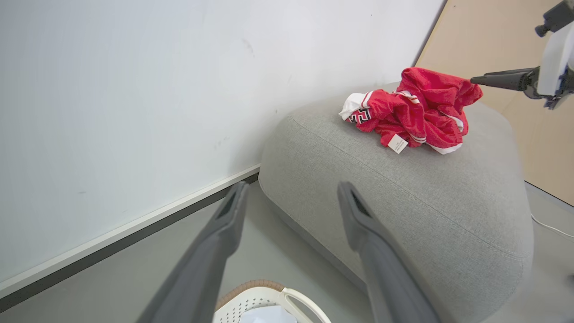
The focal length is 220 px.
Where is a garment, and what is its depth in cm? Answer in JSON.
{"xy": [417, 112], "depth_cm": 38.5}
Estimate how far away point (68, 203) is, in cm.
36.8
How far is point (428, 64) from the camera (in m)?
1.242
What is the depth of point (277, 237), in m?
0.628
